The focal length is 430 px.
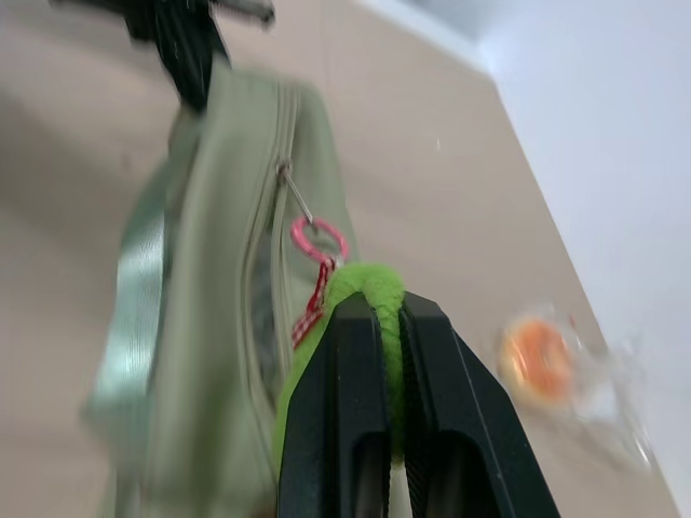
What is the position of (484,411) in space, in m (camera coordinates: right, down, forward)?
(0.022, 0.023, 0.063)

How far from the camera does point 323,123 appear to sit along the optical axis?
0.195 meters

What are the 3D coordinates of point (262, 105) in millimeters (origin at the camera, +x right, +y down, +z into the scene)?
(-32, -64, 178)

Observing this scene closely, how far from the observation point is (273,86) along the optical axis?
18.9cm

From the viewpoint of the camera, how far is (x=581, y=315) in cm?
50.5

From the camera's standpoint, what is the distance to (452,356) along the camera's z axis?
0.070 metres

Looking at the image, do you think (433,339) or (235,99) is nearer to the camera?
(433,339)

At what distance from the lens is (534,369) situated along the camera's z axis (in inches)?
15.84

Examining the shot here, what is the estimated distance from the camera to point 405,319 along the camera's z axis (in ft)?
0.258

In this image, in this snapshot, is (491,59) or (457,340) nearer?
(457,340)

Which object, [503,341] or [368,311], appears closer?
[368,311]

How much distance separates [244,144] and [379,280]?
0.090 metres

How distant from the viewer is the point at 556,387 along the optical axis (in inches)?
16.04

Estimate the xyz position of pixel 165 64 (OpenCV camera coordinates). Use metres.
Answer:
(-0.090, -0.100, 0.217)

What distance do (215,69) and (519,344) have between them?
0.359 metres

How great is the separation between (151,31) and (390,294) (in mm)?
223

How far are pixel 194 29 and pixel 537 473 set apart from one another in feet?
0.794

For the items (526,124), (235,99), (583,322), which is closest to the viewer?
(235,99)

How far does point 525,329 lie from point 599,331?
147 mm

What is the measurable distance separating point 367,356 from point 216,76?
16.7 centimetres

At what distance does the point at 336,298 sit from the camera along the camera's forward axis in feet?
0.319

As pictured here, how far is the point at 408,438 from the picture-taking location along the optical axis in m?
0.071

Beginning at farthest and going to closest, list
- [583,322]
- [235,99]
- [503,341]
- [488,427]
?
[583,322], [503,341], [235,99], [488,427]
